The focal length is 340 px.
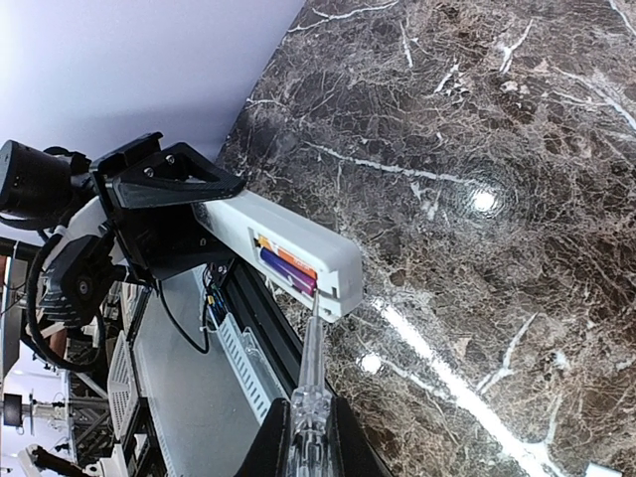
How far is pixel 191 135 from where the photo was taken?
64.2 centimetres

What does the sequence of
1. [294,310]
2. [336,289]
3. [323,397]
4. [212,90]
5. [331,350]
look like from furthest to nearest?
[212,90] → [294,310] → [331,350] → [336,289] → [323,397]

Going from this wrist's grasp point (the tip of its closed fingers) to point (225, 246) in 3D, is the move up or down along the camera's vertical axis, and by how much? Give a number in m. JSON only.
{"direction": "up", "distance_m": 0.047}

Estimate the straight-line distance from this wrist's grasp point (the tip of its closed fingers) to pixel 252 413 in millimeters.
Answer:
356

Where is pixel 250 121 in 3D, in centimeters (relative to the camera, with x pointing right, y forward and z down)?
(-10.4, 58.7, -21.3)

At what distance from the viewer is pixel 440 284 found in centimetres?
26.2

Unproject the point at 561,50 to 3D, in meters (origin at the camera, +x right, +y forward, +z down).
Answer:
(0.218, 0.205, -0.163)

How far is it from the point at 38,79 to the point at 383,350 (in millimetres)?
695

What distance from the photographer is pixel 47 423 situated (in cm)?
209.2

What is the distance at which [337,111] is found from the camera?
40.9 centimetres

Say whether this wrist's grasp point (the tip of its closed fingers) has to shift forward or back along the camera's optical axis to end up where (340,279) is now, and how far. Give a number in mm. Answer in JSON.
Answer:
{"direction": "forward", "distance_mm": 42}

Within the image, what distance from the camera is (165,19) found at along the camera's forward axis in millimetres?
500

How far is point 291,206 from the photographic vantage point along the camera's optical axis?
0.435 meters

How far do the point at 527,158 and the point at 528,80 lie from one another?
75mm

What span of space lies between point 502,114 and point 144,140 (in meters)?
0.286

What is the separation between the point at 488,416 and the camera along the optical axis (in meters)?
0.203

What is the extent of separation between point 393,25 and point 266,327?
41.8cm

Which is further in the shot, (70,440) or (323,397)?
(70,440)

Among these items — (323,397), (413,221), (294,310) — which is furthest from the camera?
(294,310)

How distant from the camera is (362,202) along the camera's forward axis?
34.7 centimetres

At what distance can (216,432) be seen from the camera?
0.451m

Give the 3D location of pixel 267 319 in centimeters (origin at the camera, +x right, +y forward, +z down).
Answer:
(-5.1, 41.8, 10.0)

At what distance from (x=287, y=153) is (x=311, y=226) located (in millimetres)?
337

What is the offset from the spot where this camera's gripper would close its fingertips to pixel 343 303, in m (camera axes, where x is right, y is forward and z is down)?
(0.014, 0.049, -0.025)

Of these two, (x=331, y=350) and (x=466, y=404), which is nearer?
(x=466, y=404)

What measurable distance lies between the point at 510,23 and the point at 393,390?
1.192 ft

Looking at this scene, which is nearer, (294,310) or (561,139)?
(561,139)
